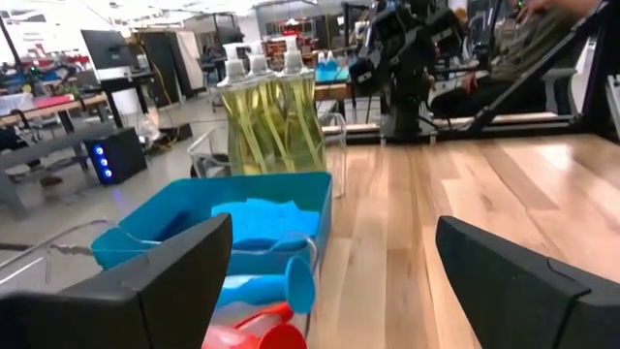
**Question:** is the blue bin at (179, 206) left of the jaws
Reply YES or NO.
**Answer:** YES.

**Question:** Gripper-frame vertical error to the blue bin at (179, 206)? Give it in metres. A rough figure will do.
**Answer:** Down 0.16 m.

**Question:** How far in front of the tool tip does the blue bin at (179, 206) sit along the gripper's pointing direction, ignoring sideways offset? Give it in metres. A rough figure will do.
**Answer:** Approx. 0.35 m.

